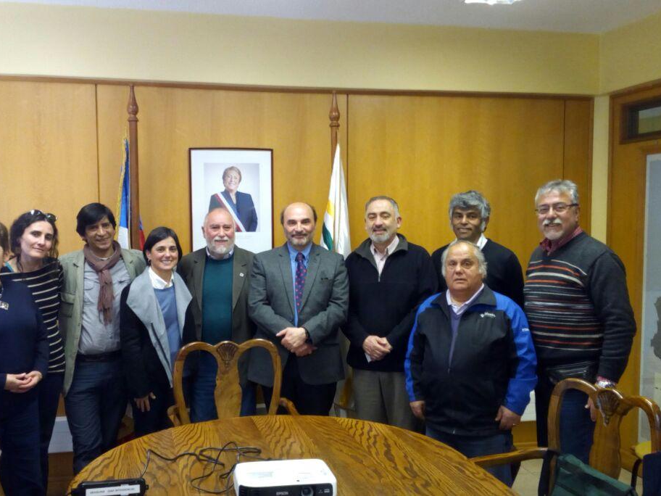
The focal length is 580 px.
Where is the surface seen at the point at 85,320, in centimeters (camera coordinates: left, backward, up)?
(118, -271, -35)

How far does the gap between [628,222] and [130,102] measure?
334 centimetres

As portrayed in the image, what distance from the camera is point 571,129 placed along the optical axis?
13.9 ft

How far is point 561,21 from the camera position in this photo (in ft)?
12.8

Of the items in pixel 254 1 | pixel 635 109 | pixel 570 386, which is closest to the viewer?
pixel 570 386

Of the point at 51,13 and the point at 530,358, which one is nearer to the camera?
the point at 530,358

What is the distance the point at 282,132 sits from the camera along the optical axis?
3.75 metres

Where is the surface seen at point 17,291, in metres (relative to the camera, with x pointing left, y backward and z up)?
(1.35, -2.42, -0.19)

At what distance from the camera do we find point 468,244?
2519 millimetres

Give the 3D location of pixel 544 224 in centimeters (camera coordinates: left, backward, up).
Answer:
(-95, -263, 10)

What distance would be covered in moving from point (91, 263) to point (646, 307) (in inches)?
135

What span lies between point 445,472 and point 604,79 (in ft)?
11.2

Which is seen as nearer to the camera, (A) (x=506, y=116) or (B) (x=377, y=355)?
(B) (x=377, y=355)

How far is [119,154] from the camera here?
3.50 m

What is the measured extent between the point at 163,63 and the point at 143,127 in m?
0.41

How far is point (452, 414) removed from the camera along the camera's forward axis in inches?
93.6

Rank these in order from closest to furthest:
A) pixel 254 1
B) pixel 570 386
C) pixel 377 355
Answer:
pixel 570 386
pixel 377 355
pixel 254 1

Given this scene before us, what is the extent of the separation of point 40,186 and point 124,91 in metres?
0.77

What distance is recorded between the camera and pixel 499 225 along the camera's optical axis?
4149 mm

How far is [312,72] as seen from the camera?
374 centimetres

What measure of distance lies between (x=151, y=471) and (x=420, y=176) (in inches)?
112

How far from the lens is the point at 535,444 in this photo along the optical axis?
413 cm
